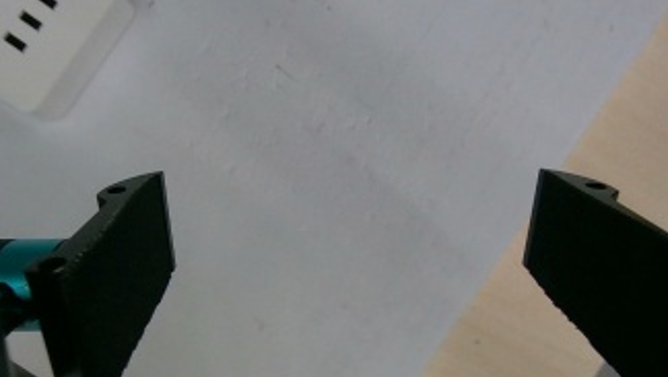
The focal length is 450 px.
Q1. Could you tell me how far apart the power strip near (1, 19) and pixel (174, 134) really are? Report lengths in metres. Number only.
A1. 0.106

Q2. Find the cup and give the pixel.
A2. cup not found

